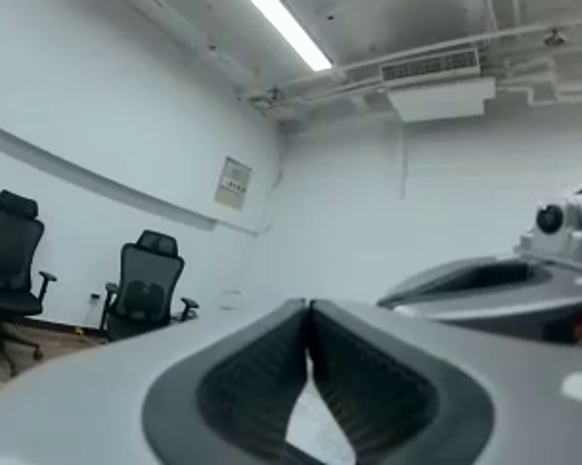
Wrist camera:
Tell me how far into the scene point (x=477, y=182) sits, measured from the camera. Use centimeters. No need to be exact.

Approximately 239 cm

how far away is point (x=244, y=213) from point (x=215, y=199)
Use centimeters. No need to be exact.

Approximately 45 cm

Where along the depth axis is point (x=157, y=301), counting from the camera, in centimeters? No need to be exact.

Approximately 222 cm

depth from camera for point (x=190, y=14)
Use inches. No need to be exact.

Approximately 81 in

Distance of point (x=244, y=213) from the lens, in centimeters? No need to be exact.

Approximately 351 cm

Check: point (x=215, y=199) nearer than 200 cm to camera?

No

